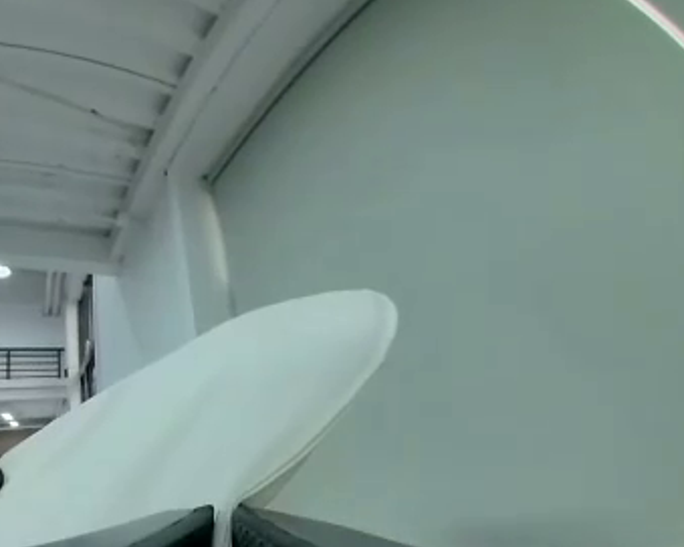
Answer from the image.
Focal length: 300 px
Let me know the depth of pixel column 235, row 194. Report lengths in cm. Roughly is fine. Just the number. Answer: 145
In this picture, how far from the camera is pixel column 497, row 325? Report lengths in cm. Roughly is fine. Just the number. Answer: 71
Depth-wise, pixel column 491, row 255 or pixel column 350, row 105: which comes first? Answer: pixel column 491, row 255
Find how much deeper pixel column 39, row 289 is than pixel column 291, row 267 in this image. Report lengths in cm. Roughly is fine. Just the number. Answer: 316
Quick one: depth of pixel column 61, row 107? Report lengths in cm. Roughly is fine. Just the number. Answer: 112
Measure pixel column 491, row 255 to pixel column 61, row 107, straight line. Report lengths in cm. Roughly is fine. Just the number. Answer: 193
